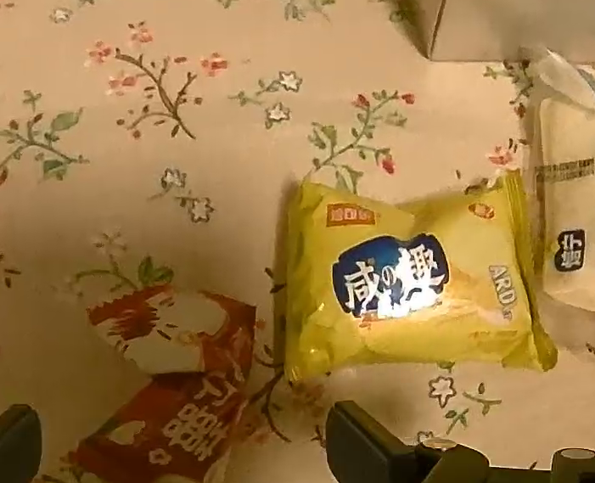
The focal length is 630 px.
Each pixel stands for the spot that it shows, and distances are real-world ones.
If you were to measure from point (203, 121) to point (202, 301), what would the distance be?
0.256 ft

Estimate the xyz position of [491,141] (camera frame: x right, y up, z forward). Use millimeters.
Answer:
(75, 38, 234)

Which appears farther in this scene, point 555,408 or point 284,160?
point 284,160

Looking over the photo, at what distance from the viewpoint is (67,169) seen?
21.2cm

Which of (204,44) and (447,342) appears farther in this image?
(204,44)

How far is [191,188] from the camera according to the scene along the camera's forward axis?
0.700 ft

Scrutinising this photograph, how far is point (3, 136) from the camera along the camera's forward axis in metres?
0.215

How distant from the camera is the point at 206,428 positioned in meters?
0.153

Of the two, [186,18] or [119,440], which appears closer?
[119,440]

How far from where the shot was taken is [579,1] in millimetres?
219

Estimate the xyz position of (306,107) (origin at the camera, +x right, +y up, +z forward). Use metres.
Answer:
(0.004, 0.049, 0.231)

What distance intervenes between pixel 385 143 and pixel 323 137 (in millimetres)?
23

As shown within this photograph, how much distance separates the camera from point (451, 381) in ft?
0.638

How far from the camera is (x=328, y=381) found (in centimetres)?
19.1

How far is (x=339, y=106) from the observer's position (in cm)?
23.3

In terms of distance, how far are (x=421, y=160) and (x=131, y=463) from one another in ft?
0.475

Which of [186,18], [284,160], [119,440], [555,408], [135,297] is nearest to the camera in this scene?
[119,440]

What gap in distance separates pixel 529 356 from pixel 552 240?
0.142 feet

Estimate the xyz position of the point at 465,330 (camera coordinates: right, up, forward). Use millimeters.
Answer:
(50, -25, 180)

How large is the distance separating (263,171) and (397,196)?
0.047m

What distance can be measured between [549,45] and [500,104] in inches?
1.46

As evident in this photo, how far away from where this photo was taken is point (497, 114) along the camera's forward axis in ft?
0.788

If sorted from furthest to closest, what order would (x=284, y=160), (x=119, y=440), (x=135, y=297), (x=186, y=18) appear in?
(x=186, y=18) → (x=284, y=160) → (x=135, y=297) → (x=119, y=440)
